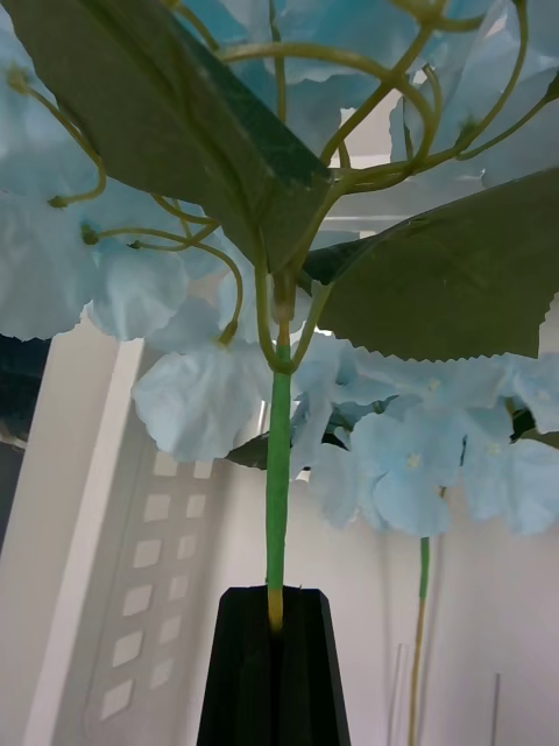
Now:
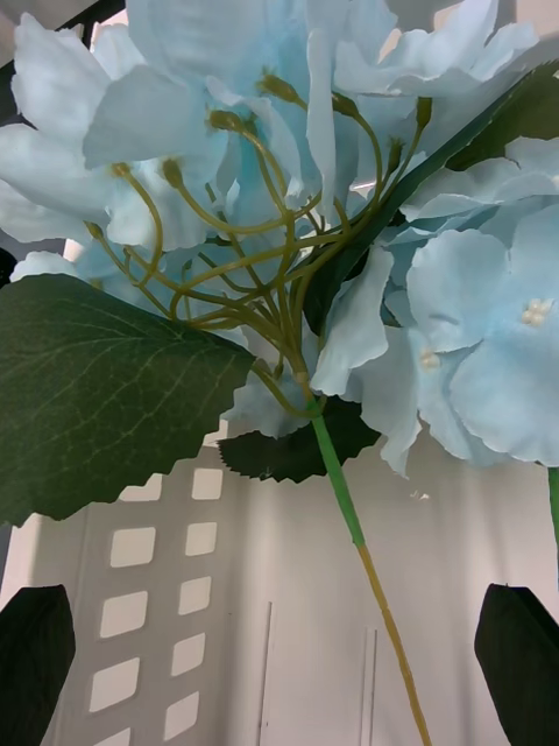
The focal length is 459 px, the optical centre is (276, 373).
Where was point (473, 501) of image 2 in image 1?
[378, 535]
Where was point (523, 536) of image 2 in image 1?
[405, 561]
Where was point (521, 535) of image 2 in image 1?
[404, 560]
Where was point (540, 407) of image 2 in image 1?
[417, 507]
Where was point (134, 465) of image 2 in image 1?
moved
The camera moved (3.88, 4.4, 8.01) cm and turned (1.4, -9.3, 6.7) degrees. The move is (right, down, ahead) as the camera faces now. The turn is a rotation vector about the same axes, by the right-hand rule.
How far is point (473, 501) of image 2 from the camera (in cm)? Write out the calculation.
Match in image 1: (378, 535)
Lens distortion: small
With the camera's turn undone = (378, 535) rotated by (-1.4, 9.3, -6.7) degrees = (482, 539)
Parallax in y = 539 - 501 = 38 px
Pixels from centre = 539 - 373 = 166 px
Depth = (focal length · move down - pixels from centre · move ahead) / parallax = (459 · 4.4 - 166 · 8.01) / 38 = (2019.6 - 1329.66) / 38 = 689.94 / 38 = 18.2 cm
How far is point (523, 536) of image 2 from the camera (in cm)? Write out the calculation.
Match in image 1: (405, 561)
Lens distortion: small
With the camera's turn undone = (405, 561) rotated by (-1.4, 9.3, -6.7) degrees = (516, 565)
Parallax in y = 565 - 536 = 29 px
Pixels from centre = 565 - 373 = 192 px
Depth = (focal length · move down - pixels from centre · move ahead) / parallax = (459 · 4.4 - 192 · 8.01) / 29 = (2019.6 - 1537.92) / 29 = 481.68 / 29 = 16.6 cm
